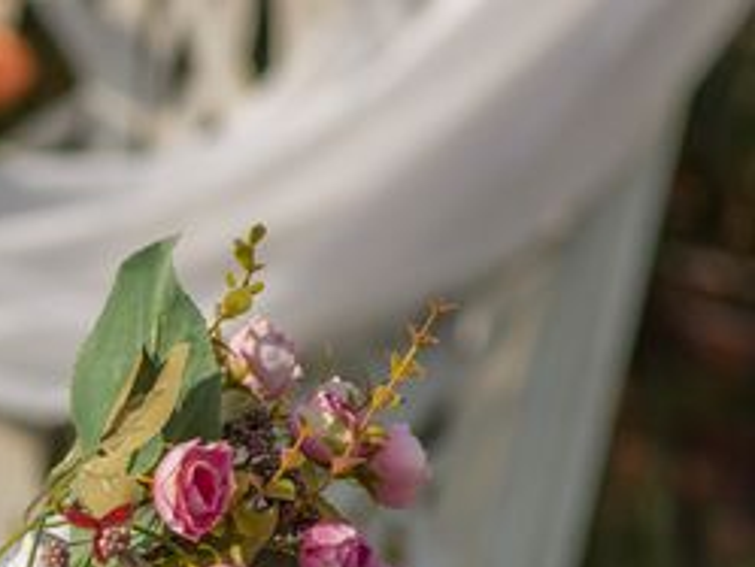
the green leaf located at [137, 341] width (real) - 0.05 m.
